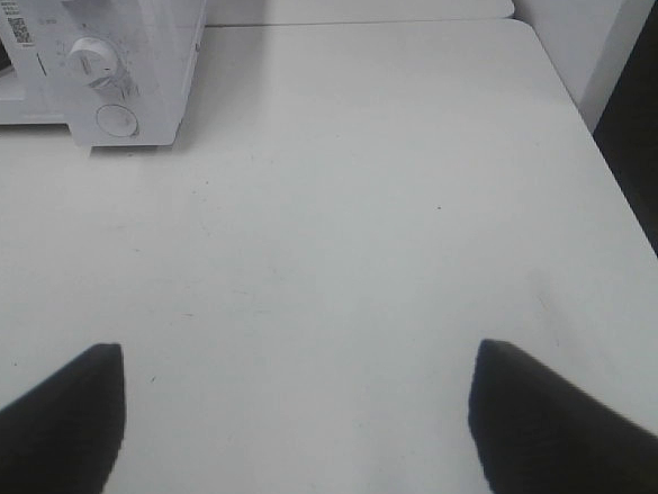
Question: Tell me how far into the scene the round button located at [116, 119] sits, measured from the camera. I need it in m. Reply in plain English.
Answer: Maybe 0.502 meters.

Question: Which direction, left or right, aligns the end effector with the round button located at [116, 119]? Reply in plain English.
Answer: Left for the round button located at [116, 119].

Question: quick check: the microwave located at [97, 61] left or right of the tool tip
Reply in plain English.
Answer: Pretty sure it's left.

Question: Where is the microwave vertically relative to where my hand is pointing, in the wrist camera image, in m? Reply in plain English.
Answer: 0.042 meters up.

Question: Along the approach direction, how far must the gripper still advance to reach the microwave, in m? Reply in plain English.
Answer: 0.362 meters.

